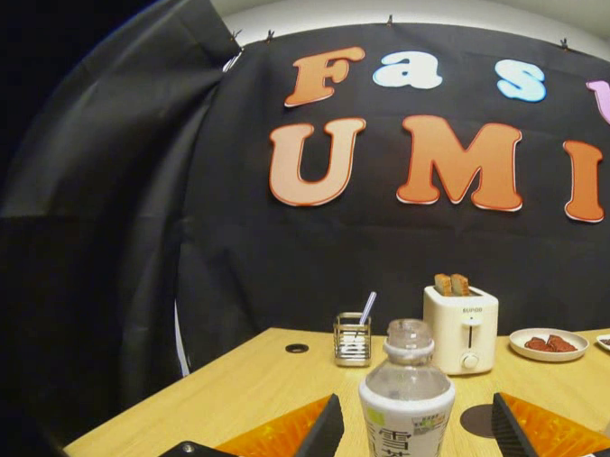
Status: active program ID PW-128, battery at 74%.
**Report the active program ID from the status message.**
The active program ID is PW-128.

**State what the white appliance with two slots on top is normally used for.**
It is a toaster, normally used for browning slices of bread.

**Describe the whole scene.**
A light wooden table stands in front of a black curtain decorated with large colorful letters. On the table are a clear bottle with a white and green label, a small wire basket holding a utensil, a white toaster with bread in it, and a plate of reddish food. Two orange and black gripper fingers show at the bottom of the view.

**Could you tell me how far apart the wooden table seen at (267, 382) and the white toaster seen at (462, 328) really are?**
Measured point to point, the wooden table seen at (267, 382) and the white toaster seen at (462, 328) are 32.9 cm apart.

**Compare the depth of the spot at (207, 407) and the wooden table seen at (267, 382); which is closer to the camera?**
Between the wooden table seen at (267, 382) and the spot at (207, 407), the nearer to the camera turns out to be the spot at (207, 407).

